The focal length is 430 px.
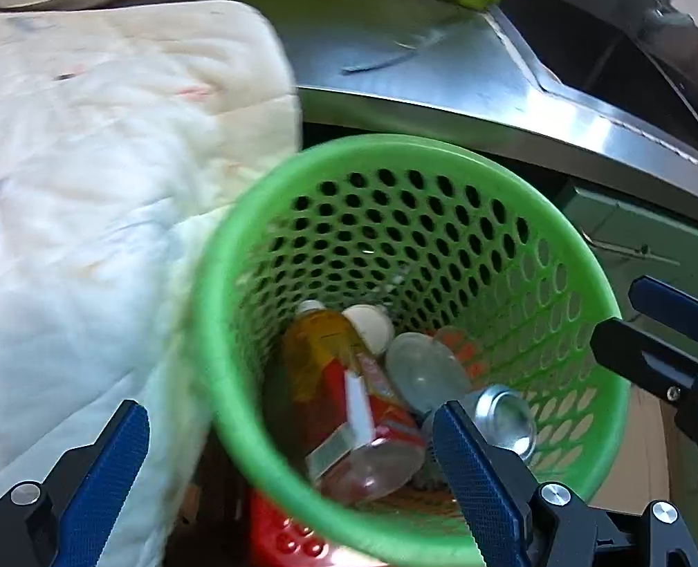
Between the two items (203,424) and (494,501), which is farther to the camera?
(203,424)

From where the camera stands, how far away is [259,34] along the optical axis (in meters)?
0.234

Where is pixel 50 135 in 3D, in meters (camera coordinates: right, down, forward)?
(-0.157, -0.082, 0.179)

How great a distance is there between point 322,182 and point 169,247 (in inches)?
4.57

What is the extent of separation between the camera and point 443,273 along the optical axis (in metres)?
0.379

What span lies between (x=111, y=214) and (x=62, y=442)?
10.1 centimetres

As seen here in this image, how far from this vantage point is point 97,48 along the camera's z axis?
22.3 cm

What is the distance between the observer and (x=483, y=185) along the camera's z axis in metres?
0.301

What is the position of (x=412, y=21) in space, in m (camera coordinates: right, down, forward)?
(0.066, -0.241, 0.340)

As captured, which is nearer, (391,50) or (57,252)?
(57,252)

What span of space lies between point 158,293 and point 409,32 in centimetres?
30.1

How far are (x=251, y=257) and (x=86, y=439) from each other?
0.143 meters

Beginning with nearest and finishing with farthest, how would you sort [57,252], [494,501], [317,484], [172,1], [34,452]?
[494,501] → [34,452] → [57,252] → [317,484] → [172,1]

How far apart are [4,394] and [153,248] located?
9.3 centimetres

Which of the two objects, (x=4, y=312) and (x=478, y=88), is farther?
(x=478, y=88)

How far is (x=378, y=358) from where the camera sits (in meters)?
0.375

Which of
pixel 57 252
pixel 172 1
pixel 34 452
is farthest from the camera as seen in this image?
pixel 172 1

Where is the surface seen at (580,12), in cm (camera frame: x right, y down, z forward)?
(44.8, -49.5, 58.8)

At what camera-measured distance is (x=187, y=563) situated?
0.576 meters

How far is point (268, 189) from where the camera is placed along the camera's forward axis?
23.9 centimetres

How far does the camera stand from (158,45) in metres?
0.229

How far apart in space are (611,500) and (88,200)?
1.257 metres

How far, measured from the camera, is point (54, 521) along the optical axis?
5.7 centimetres
